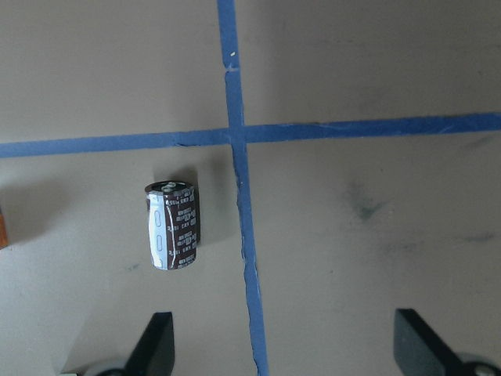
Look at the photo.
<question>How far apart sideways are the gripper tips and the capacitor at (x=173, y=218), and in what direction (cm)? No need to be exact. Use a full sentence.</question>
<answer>Laterally, the capacitor at (x=173, y=218) lies away from the gripper tips by 6 cm left.</answer>
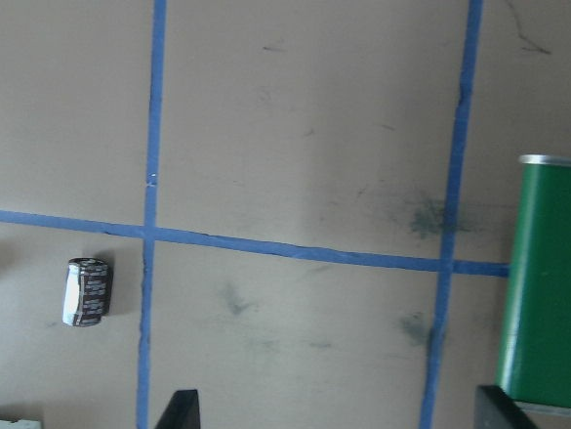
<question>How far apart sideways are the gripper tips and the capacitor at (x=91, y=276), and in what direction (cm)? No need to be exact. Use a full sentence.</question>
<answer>Laterally, the capacitor at (x=91, y=276) lies away from the gripper tips by 18 cm left.</answer>
